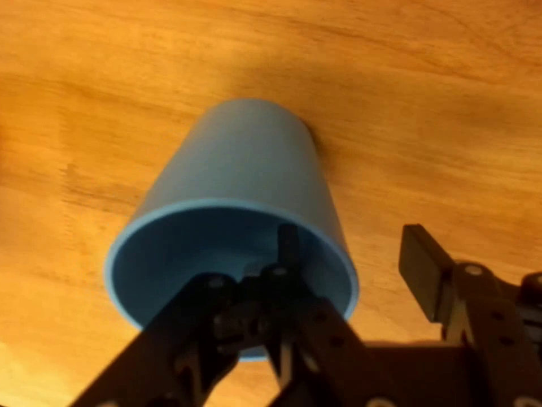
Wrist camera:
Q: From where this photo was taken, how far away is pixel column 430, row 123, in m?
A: 0.175 meters
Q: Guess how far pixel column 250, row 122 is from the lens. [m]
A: 0.162 meters
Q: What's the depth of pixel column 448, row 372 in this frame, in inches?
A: 3.4 inches
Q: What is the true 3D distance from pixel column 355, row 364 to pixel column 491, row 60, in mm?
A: 138 millimeters
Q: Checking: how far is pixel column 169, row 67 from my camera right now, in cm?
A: 19.7 centimeters
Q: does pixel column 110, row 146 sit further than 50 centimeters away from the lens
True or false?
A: false
